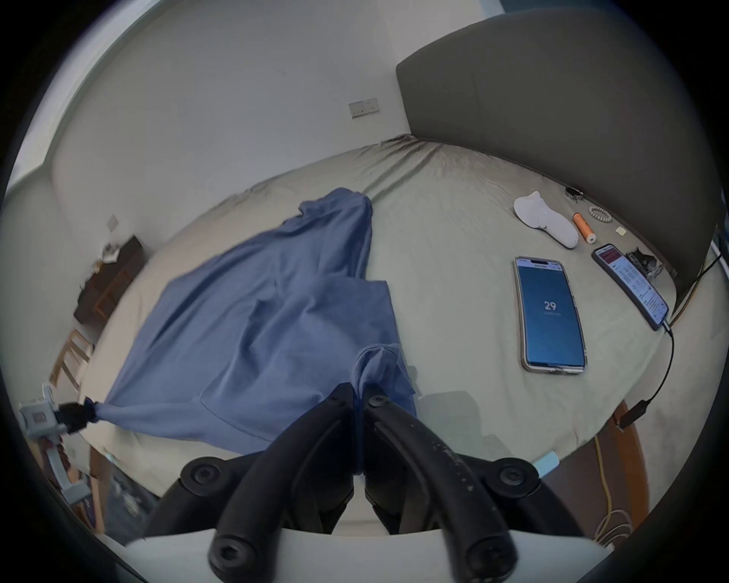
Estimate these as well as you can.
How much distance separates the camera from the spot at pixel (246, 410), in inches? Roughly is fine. About 7 in.
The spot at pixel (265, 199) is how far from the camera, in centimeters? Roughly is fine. About 79 cm.
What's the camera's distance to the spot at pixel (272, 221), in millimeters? About 560 mm.
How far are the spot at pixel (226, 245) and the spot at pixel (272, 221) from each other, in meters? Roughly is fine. About 0.16 m.
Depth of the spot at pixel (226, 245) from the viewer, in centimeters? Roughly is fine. About 54 cm.
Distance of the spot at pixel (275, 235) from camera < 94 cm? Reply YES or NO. YES.
